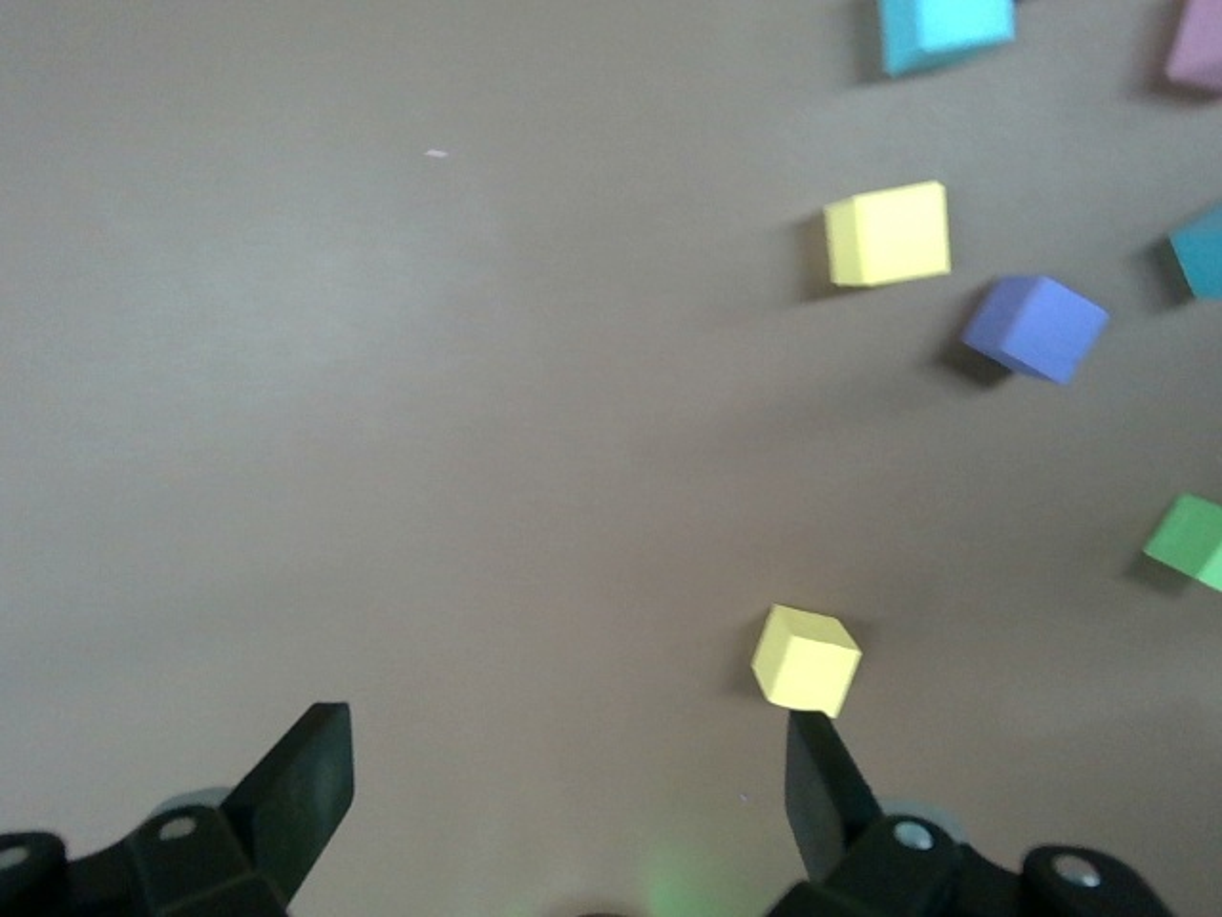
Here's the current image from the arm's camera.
Which side of the photo, top or bottom, should a crop start from so that the light blue block at [927, 33] disappears before the purple block at [1033, 323]? Answer in JSON.
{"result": "top"}
If a detector's box for the matte yellow foam cube at [808, 658] landed squarely on the green block at [1186, 543], is the box displaced to the right or left of where it belongs? Answer in JSON.
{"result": "right"}
If pixels are streamed from the bottom row upward, does the purple block at [1033, 323] arrive after the light blue block at [927, 33]? Answer in JSON.
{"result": "no"}
